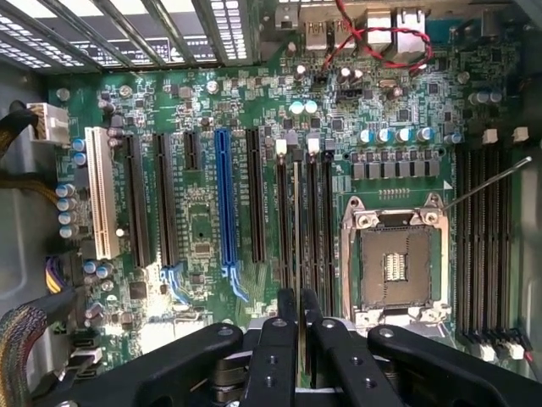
Prompt: Say how far the ram near [298, 247] is from the motherboard near [204, 230]. Measure in millimetres.
Response: 67mm.

Prompt: Would the empty processor socket go between two walls 30mm apart? (Y/N)
Response: N.

Prompt: the depth at the empty processor socket? Measure in millimetres.
Response: 236mm.

